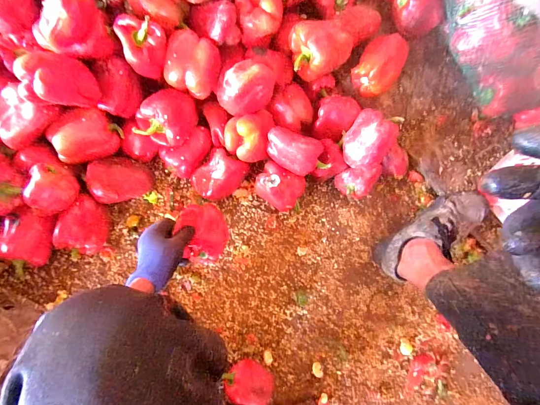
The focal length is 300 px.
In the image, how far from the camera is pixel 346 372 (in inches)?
25.64

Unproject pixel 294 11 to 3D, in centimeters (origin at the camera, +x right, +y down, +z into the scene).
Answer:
(5.2, -39.8, 62.2)

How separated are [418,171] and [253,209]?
388 mm

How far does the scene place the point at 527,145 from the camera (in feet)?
0.65

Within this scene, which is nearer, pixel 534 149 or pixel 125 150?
pixel 534 149

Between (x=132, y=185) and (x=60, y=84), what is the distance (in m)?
0.21

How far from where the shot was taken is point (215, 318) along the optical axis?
0.64 meters

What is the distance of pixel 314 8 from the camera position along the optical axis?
637mm

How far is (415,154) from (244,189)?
0.40 meters

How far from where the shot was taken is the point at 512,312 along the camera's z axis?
362 millimetres

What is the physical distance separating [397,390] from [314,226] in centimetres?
40.7

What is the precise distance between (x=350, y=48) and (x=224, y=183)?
1.197 ft

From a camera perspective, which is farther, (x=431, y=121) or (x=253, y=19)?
(x=431, y=121)

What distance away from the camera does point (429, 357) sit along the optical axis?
0.67 m

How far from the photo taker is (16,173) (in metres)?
0.55

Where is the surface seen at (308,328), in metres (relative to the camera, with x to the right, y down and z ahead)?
(0.084, 0.278, 0.658)

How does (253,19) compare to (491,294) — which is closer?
(491,294)

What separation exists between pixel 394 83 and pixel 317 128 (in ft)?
0.71

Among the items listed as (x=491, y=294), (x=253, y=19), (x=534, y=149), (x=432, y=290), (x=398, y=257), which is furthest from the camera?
(x=398, y=257)

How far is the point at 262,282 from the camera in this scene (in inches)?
25.95

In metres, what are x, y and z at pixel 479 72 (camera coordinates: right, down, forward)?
(0.467, -0.289, 0.666)

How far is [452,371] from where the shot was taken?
2.216ft

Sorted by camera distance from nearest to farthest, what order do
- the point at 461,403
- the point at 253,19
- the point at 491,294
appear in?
the point at 491,294 < the point at 253,19 < the point at 461,403
